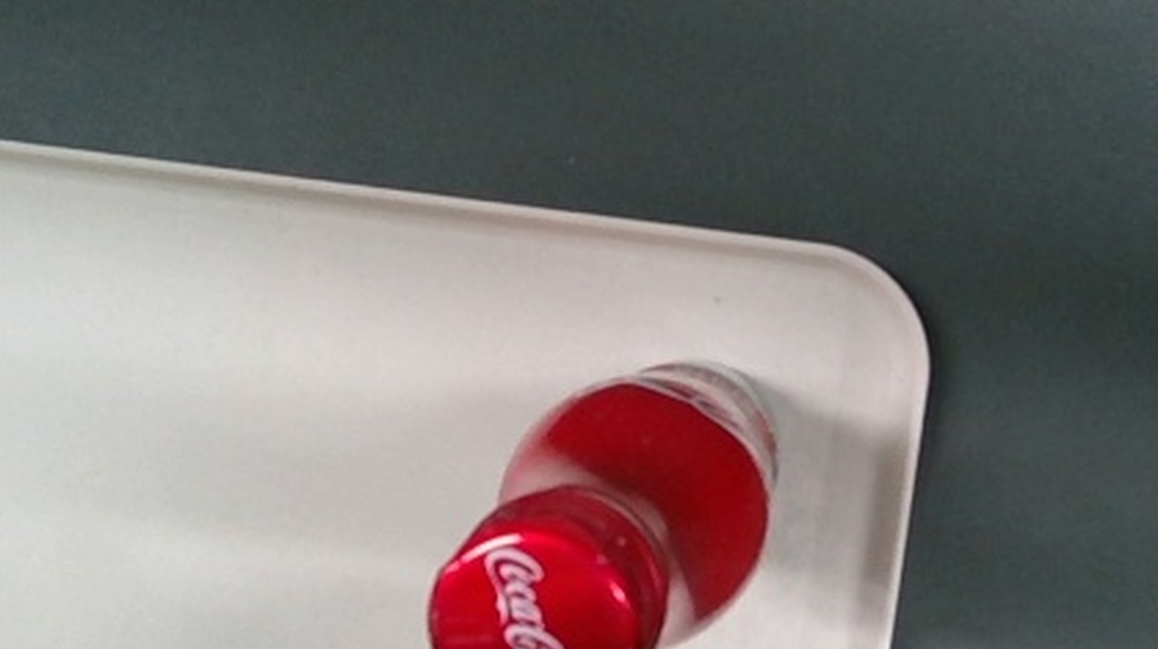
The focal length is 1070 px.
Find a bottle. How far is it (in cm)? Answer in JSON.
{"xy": [623, 534], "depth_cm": 16.4}
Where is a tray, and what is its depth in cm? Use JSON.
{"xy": [150, 437], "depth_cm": 32.8}
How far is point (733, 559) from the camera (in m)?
0.209
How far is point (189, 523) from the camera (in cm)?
32.7
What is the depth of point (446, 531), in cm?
32.1
